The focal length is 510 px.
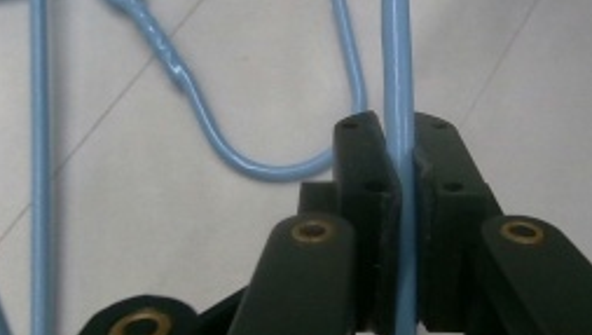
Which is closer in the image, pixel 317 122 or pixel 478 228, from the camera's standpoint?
pixel 478 228

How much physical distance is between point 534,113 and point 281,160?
77 mm

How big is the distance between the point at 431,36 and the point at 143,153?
0.095 metres

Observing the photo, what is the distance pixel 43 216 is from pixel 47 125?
2.8 centimetres

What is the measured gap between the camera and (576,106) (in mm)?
147

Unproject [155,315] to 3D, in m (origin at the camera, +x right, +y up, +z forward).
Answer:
(-0.018, -0.019, 0.068)

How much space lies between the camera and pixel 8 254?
147 mm

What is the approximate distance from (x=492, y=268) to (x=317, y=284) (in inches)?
1.01

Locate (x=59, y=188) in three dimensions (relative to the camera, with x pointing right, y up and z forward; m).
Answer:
(-0.067, -0.006, 0.153)

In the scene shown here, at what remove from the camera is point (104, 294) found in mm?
141

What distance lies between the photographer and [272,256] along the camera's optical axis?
7.4cm

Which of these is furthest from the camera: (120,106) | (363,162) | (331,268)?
(120,106)

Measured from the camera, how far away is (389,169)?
3.56 inches

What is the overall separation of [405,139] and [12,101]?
0.412 feet

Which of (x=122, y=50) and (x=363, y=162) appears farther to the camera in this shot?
(x=122, y=50)

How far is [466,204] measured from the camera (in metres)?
0.080

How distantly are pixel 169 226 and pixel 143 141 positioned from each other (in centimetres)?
2.7

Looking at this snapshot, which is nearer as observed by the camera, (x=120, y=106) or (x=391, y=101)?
(x=391, y=101)

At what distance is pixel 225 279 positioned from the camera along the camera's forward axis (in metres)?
0.139

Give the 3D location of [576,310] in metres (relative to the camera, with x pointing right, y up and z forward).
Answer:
(0.034, -0.017, 0.057)

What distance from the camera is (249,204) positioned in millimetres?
146

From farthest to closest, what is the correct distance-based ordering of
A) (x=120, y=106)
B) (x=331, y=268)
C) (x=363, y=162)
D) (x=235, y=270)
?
(x=120, y=106)
(x=235, y=270)
(x=363, y=162)
(x=331, y=268)

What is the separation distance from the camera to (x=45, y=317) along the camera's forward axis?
5.49 inches
